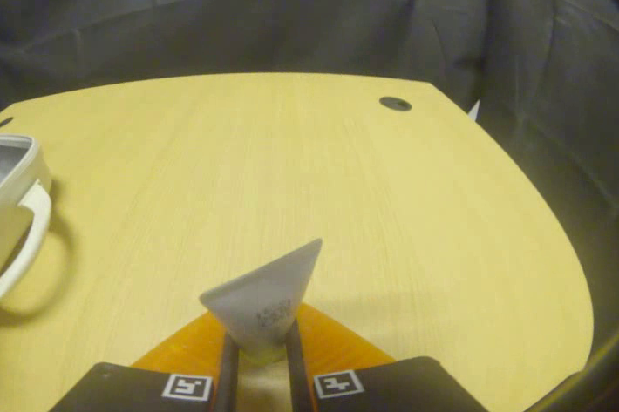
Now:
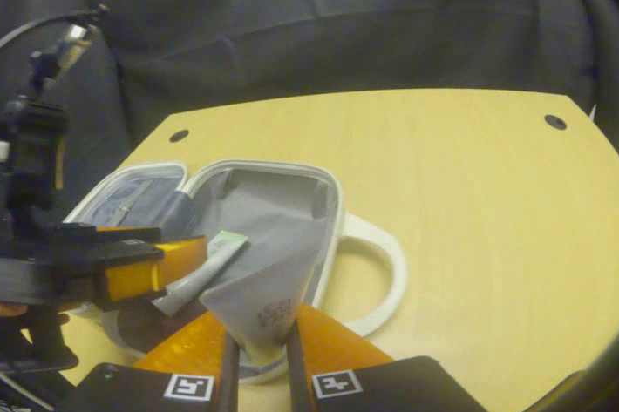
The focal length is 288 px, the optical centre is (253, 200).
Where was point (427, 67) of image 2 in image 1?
[261, 53]
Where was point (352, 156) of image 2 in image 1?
[114, 133]
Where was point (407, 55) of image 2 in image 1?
[239, 41]
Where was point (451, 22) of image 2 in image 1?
[296, 5]
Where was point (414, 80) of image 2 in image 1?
[245, 67]
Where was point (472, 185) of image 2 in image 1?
[223, 157]
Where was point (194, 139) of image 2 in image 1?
[13, 125]
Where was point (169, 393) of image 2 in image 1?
on the gripper
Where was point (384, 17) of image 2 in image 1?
[219, 3]
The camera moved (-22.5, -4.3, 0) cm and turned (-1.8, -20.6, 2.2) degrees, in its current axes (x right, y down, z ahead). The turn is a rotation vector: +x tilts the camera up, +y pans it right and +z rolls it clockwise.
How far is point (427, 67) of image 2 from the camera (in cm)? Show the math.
In image 1: (261, 53)
Lens distortion: too large to triangulate
Depth by eye ≈ 55.9 cm
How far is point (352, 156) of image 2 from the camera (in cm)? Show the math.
In image 1: (114, 133)
Lens distortion: too large to triangulate
Depth by eye ≈ 43.9 cm
